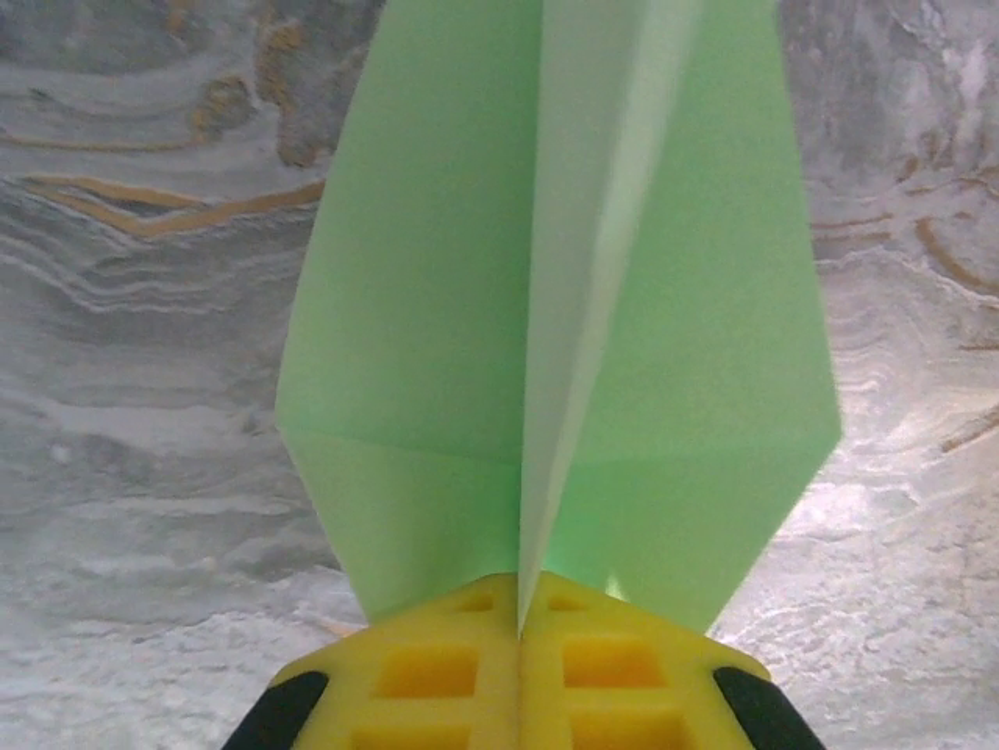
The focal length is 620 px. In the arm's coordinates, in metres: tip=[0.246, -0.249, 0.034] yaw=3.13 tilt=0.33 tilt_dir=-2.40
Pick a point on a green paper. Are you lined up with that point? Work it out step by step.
Green paper: pixel (559, 289)
Spot straight below the gripper: (488, 542)
Offset right in the picture ≈ 0.009 m
Offset up in the picture ≈ 0.046 m
Picture right, in the arm's axes = (cos(yaw), sin(yaw)) = (cos(3.13), sin(3.13)) = (-1.000, 0.012)
Picture up, in the arm's axes = (-sin(yaw), cos(yaw)) = (-0.012, -1.000)
Move = offset right × picture right + offset up × picture up = 0.009 × (-1.000, 0.012) + 0.046 × (-0.012, -1.000) = (-0.010, -0.046) m
Goal = tip + move = (0.246, -0.249) + (-0.010, -0.046) = (0.236, -0.295) m
Distance to move = √((-0.010)² + (-0.046)²) = 0.047 m
Lined up (within 0.02 m)? 0.047 ≥ 0.02, so no
